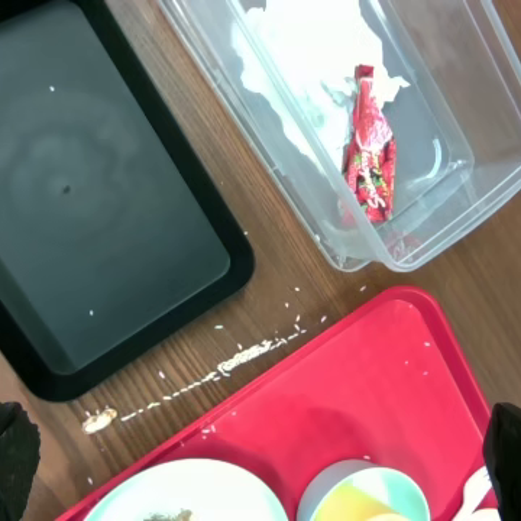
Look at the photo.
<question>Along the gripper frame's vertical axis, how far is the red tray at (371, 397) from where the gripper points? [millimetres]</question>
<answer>235 millimetres down</answer>
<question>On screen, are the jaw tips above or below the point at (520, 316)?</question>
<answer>below</answer>
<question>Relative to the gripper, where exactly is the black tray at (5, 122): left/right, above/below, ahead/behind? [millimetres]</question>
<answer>190 millimetres left; 12 millimetres up; 286 millimetres forward</answer>
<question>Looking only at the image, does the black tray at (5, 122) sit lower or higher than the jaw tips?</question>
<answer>higher</answer>
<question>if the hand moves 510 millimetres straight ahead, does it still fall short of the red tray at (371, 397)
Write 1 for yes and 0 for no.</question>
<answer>0</answer>
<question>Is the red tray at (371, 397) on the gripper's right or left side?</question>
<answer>right</answer>
